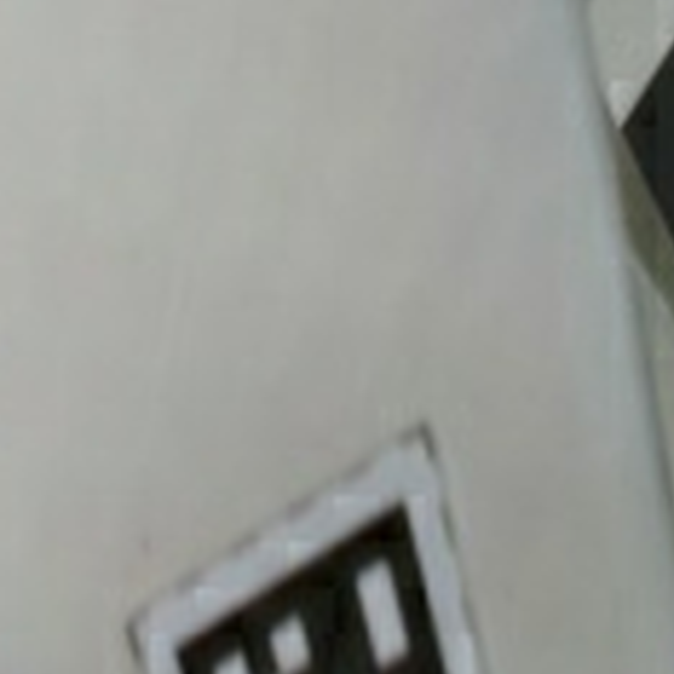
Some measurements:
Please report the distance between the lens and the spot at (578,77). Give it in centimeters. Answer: 6 centimeters.
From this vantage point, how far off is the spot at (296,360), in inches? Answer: 3 inches.
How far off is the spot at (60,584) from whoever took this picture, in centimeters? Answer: 7 centimeters.
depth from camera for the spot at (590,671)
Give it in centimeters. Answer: 8 centimeters.
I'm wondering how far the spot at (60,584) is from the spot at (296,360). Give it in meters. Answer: 0.02 meters.
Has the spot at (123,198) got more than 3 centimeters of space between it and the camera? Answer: Yes.
